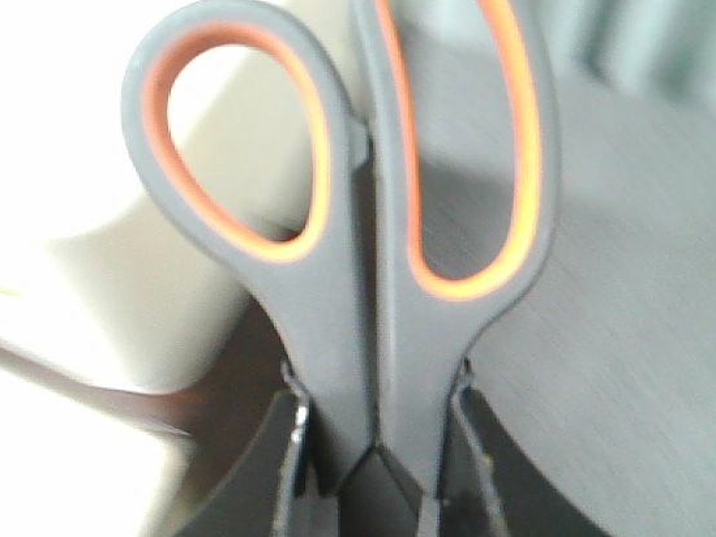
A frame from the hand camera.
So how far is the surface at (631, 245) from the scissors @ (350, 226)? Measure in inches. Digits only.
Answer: 18
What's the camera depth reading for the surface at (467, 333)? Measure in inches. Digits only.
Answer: 4
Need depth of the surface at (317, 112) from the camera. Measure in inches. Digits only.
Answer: 4
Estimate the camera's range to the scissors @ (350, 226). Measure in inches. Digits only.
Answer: 4
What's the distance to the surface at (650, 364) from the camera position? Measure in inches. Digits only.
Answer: 17
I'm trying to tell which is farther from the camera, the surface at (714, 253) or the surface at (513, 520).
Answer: surface at (714, 253)
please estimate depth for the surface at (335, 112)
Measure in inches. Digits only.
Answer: 4
